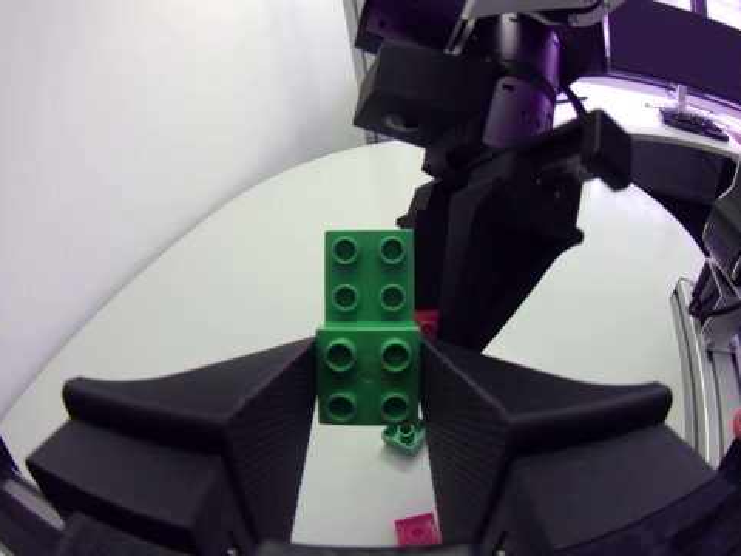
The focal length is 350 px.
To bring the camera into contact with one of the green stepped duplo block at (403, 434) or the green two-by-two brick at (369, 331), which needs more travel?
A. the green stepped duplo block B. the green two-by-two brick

A. the green stepped duplo block

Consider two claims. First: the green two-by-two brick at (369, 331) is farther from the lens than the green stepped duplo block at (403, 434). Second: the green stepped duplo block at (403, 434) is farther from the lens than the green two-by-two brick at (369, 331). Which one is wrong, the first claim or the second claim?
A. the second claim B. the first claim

B. the first claim

